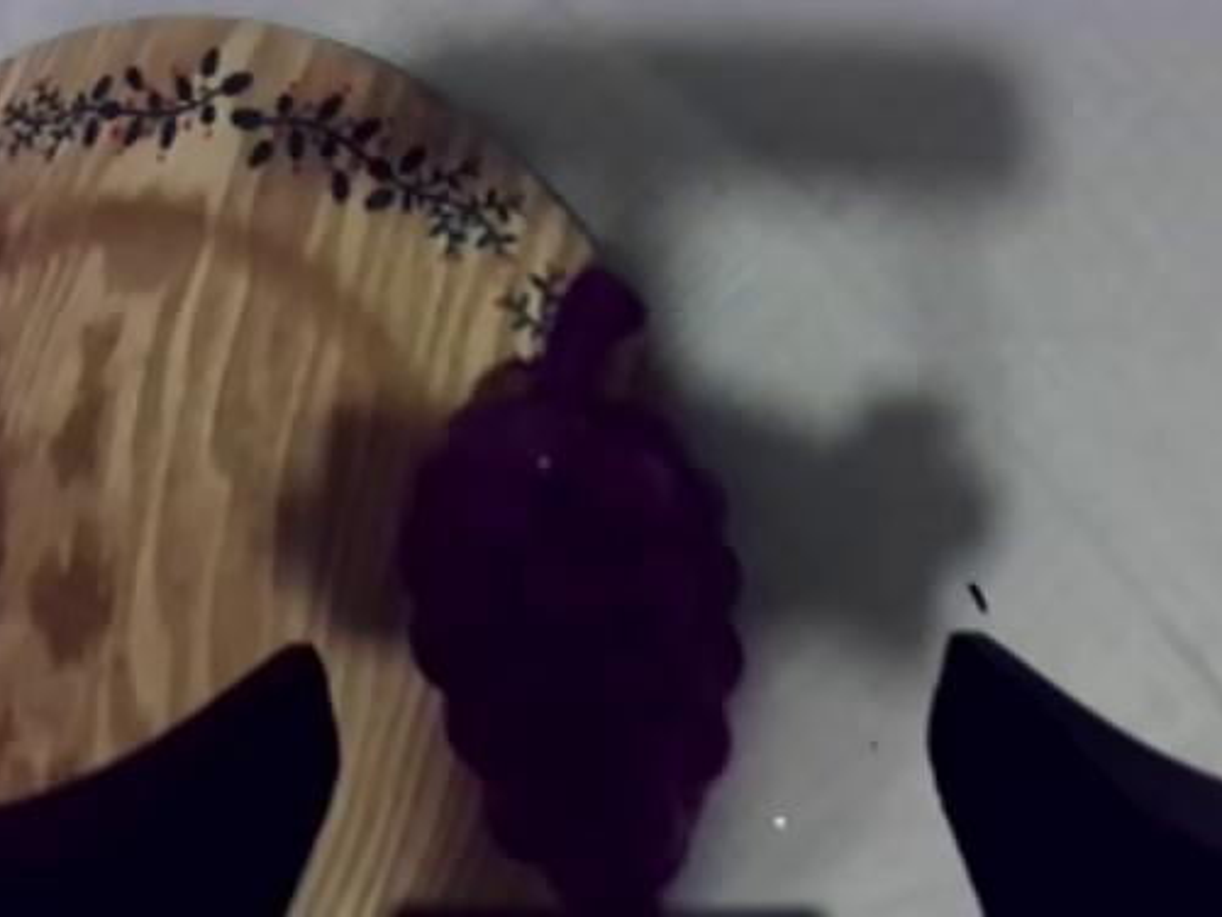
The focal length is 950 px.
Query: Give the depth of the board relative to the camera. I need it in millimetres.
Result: 202
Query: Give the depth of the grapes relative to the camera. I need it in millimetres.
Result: 151
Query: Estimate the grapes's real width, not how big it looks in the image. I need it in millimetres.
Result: 60
